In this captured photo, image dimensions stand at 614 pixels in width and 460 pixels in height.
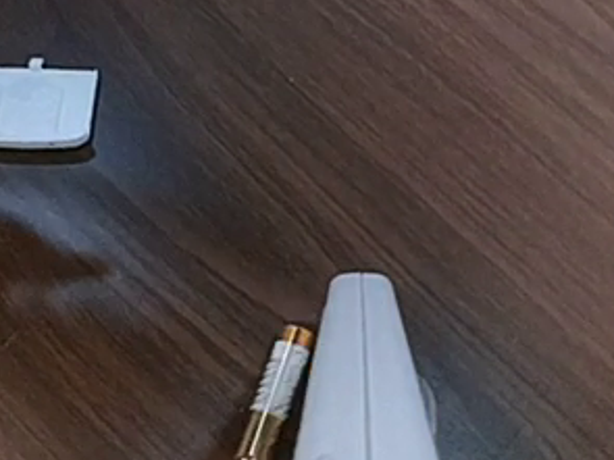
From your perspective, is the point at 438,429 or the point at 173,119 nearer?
the point at 438,429

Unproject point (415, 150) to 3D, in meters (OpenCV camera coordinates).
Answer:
(0.039, -0.028, 0.251)

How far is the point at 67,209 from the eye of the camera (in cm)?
22.3

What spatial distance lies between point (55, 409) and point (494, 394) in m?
0.133

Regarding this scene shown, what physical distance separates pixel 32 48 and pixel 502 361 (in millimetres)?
202

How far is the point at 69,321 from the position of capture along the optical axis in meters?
0.208

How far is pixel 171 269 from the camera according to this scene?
0.721 ft

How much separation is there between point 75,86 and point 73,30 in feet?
0.096

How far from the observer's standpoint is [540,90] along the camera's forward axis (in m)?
0.272

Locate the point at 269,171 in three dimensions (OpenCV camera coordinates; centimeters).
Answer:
(-1.3, -2.0, 24.0)

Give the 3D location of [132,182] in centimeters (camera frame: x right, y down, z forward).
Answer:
(-5.8, -1.5, 23.1)

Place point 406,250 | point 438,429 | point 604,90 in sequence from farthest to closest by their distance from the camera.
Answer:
point 604,90 > point 406,250 > point 438,429

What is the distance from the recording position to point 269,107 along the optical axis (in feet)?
0.823

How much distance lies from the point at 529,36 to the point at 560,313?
0.125 meters

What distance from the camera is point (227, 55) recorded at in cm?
25.9

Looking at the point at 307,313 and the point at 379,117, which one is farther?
the point at 379,117

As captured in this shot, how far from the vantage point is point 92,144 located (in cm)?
23.5

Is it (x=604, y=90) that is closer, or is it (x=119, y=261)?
(x=119, y=261)

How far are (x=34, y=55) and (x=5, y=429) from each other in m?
0.137

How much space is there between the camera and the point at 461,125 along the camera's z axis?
10.18 inches

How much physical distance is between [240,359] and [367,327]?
98 millimetres

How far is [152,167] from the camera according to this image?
9.23 inches

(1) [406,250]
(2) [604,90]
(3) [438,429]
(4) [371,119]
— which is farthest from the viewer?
(2) [604,90]
